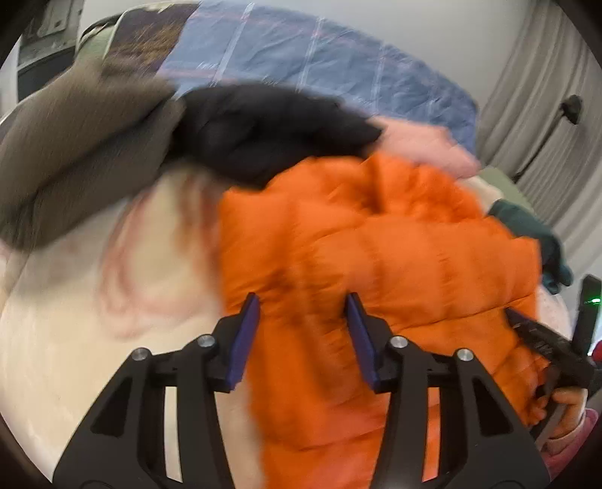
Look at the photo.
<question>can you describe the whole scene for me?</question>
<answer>clothes and soft fabric items are scattered over a bed with a pale patterned cover, and there's a curtain off to the right. two black gripper fingers reach in from the bottom of the frame. at the right edge, someone's hand is holding another black device.</answer>
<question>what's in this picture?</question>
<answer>a gripper camera's view of a bed with a puffy orange garment and several other bits of clothing or fabric lying on it.</answer>
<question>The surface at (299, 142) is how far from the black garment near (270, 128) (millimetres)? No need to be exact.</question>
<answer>40</answer>
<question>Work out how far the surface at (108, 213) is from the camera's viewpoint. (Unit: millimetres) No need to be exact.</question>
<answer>169</answer>
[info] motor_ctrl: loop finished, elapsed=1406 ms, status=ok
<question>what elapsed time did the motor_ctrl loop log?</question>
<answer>it logged an elapsed time of 1406 ms.</answer>
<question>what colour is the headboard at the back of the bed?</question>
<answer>mostly blue</answer>
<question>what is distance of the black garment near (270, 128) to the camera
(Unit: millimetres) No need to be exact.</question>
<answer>194</answer>
